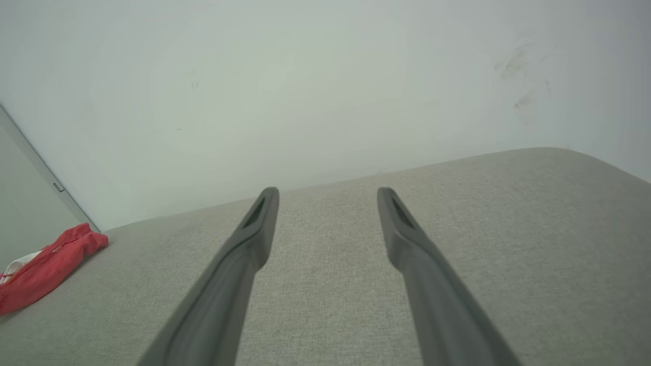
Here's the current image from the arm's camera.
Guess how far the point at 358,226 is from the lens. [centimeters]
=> Approximately 33.7 cm
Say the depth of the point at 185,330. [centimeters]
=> Approximately 5.5 cm
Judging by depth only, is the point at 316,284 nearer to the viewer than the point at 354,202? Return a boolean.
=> True
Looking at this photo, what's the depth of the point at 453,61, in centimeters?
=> Approximately 53.9 cm
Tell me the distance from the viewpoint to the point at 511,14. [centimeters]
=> Approximately 48.9 cm
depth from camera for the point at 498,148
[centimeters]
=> Approximately 60.6 cm
